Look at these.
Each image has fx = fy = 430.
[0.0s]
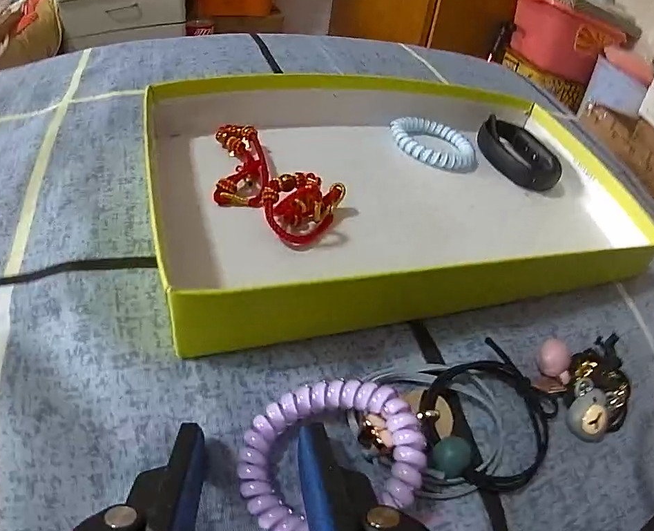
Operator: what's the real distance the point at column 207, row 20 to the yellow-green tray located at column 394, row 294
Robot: Looks like 1515 millimetres.
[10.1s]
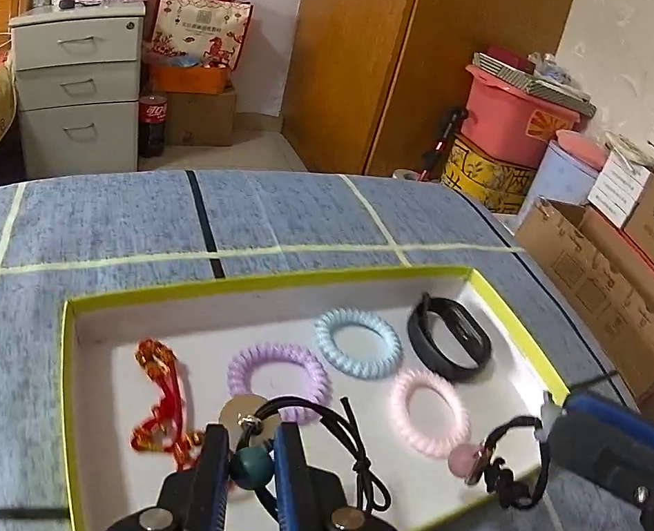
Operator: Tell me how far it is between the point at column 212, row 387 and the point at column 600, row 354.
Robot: Straight line: 348 millimetres.
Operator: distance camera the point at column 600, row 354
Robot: Estimated at 338 millimetres.
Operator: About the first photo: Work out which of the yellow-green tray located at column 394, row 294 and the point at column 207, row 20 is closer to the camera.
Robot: The yellow-green tray located at column 394, row 294 is in front.
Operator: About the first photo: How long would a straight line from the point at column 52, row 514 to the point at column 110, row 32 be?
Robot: About 1356 millimetres apart.
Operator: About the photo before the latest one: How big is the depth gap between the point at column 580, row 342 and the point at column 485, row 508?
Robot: The gap is 61 millimetres.
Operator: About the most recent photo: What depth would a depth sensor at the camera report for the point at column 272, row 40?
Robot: Around 1593 millimetres.
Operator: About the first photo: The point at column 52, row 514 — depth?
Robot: About 85 millimetres.
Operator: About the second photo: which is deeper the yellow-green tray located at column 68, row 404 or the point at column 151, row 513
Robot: Farther: the yellow-green tray located at column 68, row 404
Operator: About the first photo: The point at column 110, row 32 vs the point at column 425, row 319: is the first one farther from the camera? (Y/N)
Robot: Y.
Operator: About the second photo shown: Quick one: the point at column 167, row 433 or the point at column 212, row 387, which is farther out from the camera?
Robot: It's the point at column 212, row 387.
